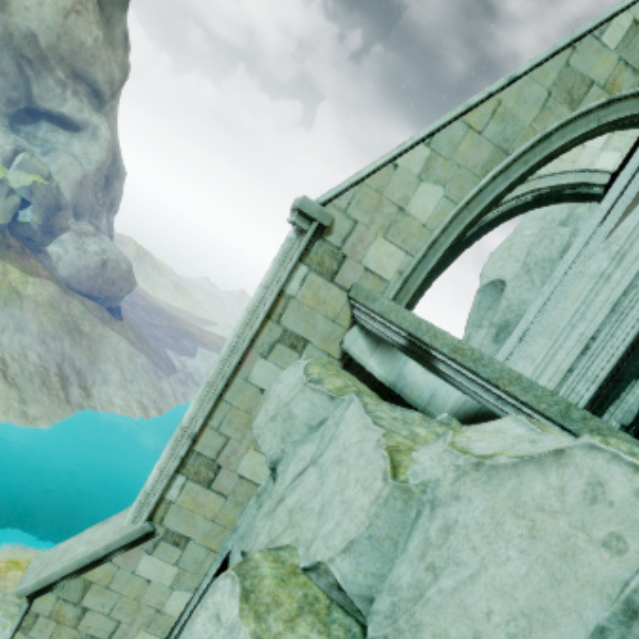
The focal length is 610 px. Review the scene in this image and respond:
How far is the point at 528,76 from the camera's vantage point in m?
8.01

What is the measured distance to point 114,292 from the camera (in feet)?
151

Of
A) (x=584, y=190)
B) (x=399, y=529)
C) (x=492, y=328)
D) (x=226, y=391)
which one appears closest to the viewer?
(x=399, y=529)

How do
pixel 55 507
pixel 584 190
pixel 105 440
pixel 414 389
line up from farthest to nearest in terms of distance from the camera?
1. pixel 105 440
2. pixel 55 507
3. pixel 584 190
4. pixel 414 389

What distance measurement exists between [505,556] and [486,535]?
19cm

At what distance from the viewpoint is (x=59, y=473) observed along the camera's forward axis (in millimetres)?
32520

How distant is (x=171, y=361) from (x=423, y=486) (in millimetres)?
52644

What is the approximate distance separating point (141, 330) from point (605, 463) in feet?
172

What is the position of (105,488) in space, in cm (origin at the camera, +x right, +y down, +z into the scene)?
(-1275, 1012, 3449)

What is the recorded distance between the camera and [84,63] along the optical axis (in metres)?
47.1

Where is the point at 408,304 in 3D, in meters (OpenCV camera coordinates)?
(1.18, -0.14, 8.24)

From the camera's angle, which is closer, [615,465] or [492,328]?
[615,465]

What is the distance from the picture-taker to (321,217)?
777 centimetres

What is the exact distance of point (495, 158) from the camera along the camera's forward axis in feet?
26.6

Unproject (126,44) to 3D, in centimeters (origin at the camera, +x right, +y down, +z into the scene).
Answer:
(-1520, -2097, 5070)

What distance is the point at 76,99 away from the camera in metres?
47.2

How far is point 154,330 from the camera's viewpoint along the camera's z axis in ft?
190

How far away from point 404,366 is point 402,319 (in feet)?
1.67

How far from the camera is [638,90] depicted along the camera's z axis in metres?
8.14

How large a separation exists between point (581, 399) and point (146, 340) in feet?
155

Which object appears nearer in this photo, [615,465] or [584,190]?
[615,465]

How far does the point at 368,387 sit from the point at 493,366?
2179mm

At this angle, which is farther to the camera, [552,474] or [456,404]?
[456,404]
